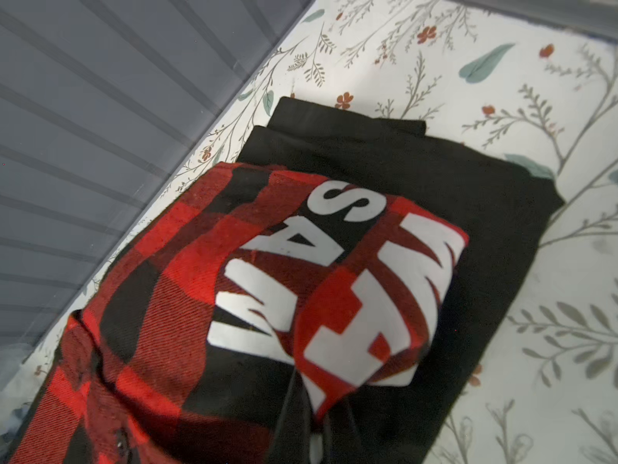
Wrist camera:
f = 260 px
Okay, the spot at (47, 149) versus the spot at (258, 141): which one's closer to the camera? spot at (258, 141)
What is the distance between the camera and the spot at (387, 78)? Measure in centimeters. 20.0
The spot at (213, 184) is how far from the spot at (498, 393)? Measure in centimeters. 19.5
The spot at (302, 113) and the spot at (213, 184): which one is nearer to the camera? spot at (213, 184)
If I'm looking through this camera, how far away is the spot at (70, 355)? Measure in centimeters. 17.0
